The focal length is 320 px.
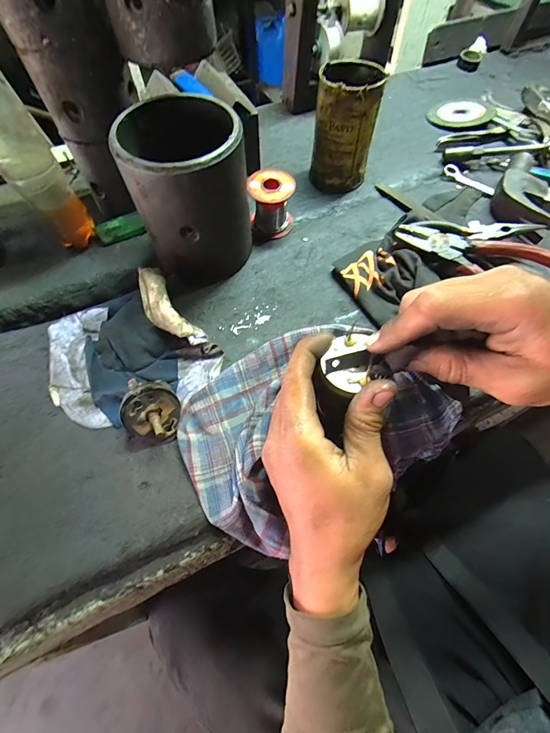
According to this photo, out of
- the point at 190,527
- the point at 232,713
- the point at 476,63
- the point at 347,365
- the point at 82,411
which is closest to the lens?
the point at 347,365

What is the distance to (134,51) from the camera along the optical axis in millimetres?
277

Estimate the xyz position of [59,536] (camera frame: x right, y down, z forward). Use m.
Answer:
(-0.170, 0.134, 0.254)

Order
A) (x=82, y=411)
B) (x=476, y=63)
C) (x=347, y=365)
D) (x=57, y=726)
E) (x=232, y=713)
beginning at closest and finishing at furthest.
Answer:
(x=347, y=365) < (x=82, y=411) < (x=232, y=713) < (x=476, y=63) < (x=57, y=726)

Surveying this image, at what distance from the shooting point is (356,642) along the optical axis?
7.99 inches

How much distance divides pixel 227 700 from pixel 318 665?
0.829 ft

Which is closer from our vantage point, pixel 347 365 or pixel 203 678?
pixel 347 365

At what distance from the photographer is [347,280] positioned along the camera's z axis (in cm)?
35.1

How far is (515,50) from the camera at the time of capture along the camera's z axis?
65.8 centimetres

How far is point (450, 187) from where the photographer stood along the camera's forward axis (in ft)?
1.462

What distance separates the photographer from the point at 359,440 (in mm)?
203

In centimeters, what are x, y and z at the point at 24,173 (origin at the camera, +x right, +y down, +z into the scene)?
(-24.0, -18.6, 30.9)

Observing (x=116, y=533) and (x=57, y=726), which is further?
(x=57, y=726)

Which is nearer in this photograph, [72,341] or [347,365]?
[347,365]

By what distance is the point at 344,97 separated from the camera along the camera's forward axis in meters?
0.347

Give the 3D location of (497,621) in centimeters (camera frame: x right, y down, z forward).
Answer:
(23.8, 27.3, 34.3)

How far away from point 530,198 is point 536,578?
0.448 metres

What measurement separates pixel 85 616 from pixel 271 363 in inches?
9.71

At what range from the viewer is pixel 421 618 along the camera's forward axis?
0.381 metres

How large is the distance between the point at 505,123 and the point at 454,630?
28.08 inches

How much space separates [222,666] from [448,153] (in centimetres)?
71.8

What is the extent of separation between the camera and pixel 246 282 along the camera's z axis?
14.48 inches

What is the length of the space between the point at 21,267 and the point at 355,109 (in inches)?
16.61
